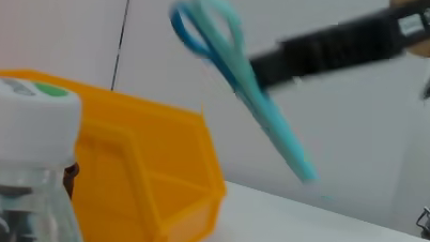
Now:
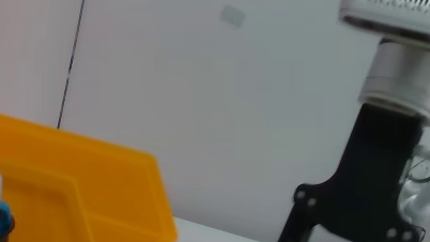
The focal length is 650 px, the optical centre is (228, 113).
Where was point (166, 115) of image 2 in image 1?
[213, 82]
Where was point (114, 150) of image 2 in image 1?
[166, 110]
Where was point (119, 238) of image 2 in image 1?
[171, 192]
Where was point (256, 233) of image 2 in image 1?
[298, 196]
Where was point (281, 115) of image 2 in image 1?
[326, 80]
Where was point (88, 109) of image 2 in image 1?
[139, 77]
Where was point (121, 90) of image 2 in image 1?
[170, 58]
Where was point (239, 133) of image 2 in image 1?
[284, 99]
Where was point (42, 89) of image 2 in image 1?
[95, 57]
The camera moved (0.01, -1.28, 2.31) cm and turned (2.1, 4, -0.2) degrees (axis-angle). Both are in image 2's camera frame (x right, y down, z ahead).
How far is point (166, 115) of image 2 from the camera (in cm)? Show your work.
Same point in image 1: (213, 82)
Lens distortion: small
Without the rotation = (213, 82) rotated by (-2.1, -4, 0.2) degrees = (168, 106)
Disparity in y = 106 - 115 = -9 px, too small to triangulate
Depth by eye ~ 83.8 cm
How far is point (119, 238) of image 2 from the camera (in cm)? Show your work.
Same point in image 1: (171, 192)
Lens distortion: small
Without the rotation = (171, 192) rotated by (-2.1, -4, 0.2) degrees = (124, 217)
Disparity in y = 217 - 238 = -21 px
Pixels from centre = 217 - 113 = 104 px
Depth = (focal length * move down - pixels from centre * move ahead) / disparity = (650 * (-1.28) - 104 * 2.31) / (-21) = (-832 - 240.24) / (-21) = -1072.24 / (-21) = 51.1 cm
